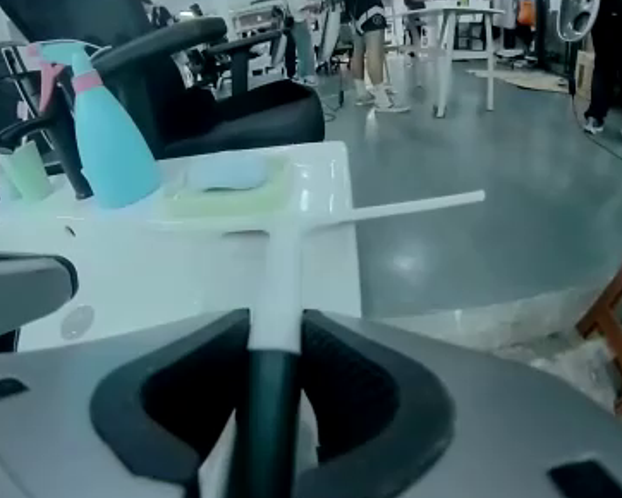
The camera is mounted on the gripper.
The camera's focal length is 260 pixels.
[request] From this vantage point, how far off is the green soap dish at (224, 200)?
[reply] 225 millimetres.
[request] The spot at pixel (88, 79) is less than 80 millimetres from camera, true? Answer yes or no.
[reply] No.
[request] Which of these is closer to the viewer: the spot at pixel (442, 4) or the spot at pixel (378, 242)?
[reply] The spot at pixel (378, 242).
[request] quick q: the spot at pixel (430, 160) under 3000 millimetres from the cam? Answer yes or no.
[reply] Yes.
